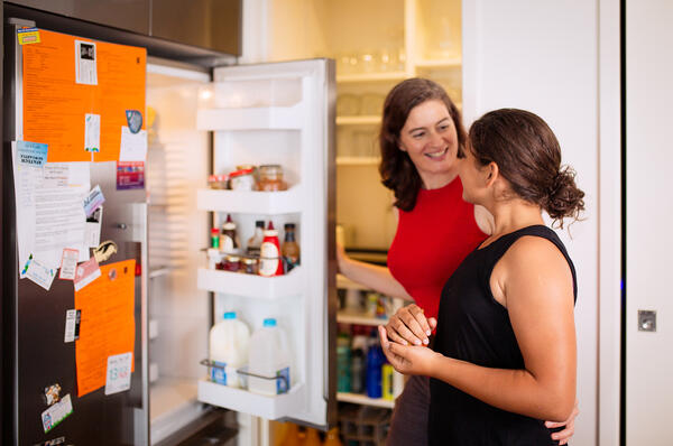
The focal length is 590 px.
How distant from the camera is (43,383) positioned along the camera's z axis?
1.53 meters

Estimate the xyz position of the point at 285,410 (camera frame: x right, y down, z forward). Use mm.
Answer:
(-173, 635, 1980)

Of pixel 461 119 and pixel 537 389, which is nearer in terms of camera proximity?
pixel 537 389

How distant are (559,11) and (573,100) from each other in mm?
270

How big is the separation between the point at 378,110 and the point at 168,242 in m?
1.52

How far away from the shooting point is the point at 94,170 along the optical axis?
1651 mm

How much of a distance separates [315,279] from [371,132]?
60.4 inches

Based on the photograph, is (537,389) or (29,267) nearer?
(537,389)

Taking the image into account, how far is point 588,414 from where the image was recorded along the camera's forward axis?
5.70 feet

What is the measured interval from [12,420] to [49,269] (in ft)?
1.26

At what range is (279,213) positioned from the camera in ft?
6.33

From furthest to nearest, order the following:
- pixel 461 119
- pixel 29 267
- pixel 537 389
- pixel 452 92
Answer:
pixel 452 92
pixel 461 119
pixel 29 267
pixel 537 389

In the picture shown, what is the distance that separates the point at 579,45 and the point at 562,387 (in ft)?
3.51

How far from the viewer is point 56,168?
60.7 inches

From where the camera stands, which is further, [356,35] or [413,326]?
[356,35]

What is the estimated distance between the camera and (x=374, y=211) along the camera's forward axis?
11.7 ft

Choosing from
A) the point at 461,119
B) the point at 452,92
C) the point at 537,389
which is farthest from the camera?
the point at 452,92

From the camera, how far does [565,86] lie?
1746mm

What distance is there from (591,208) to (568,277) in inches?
25.6

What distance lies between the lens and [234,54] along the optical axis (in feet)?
7.32

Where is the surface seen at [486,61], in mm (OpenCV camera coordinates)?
(469, -508, 1835)

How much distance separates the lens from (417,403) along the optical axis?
1838 mm

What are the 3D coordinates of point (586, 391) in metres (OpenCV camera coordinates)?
(0.74, 0.50, 1.74)
